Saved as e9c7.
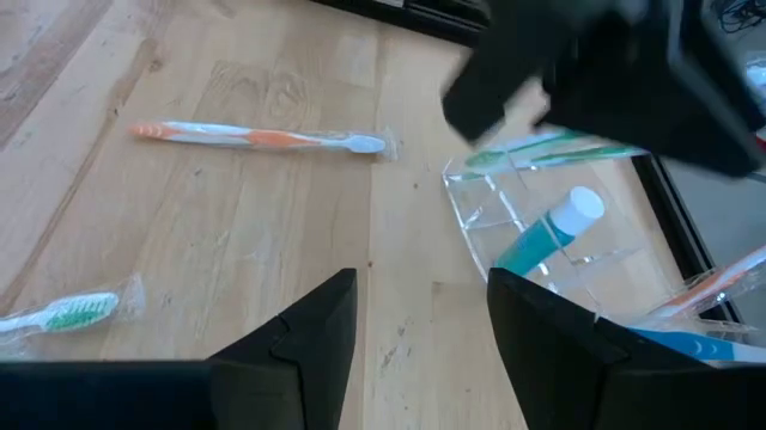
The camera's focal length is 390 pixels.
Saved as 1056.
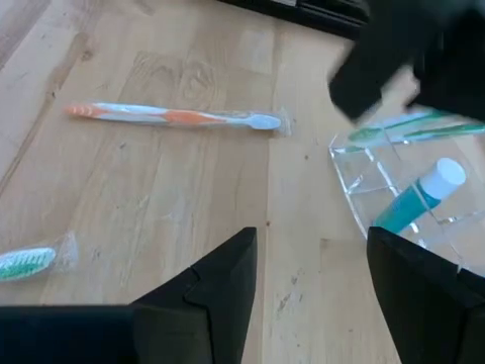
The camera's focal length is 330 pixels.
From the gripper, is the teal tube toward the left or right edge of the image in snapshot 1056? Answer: right
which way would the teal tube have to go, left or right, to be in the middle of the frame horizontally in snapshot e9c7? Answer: left
